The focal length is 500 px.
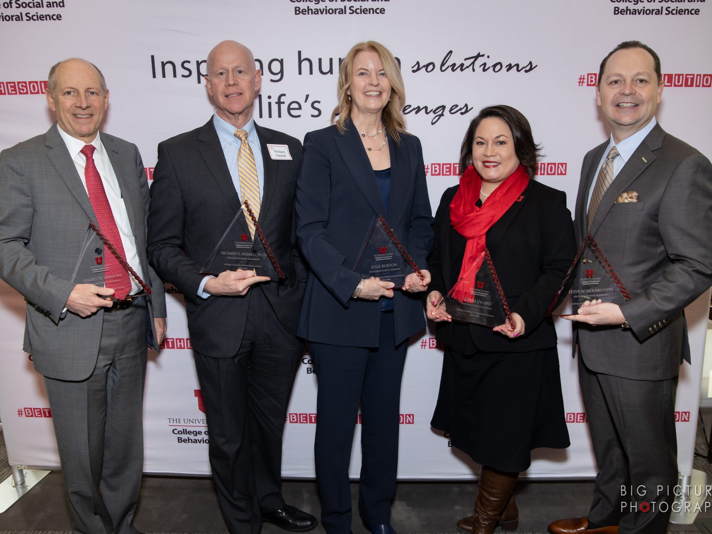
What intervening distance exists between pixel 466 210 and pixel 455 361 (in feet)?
2.26

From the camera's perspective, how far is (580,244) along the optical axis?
224cm

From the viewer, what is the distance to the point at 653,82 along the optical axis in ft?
6.65

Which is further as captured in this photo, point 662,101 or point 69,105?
point 662,101

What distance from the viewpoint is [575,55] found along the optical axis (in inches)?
106

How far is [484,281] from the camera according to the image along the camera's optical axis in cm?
203

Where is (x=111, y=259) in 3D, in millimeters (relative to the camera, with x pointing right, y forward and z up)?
(-1040, 2113, 32)

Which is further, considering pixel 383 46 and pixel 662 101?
pixel 662 101

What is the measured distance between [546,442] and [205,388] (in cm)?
157

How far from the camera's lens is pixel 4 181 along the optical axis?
201cm

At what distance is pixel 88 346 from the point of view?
2.13 meters

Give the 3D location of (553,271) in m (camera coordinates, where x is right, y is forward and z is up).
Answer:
(0.83, 2.09, -0.02)

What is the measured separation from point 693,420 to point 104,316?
3.28m

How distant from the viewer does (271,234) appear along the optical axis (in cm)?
220

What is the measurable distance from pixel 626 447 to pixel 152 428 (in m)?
2.65

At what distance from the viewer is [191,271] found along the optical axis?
7.00 feet

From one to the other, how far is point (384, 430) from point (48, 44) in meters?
2.71

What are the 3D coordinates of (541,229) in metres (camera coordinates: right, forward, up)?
(0.78, 2.10, 0.16)

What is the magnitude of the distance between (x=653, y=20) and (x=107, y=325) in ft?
10.2

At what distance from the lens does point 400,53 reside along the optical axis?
2692 millimetres

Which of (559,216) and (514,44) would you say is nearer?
(559,216)
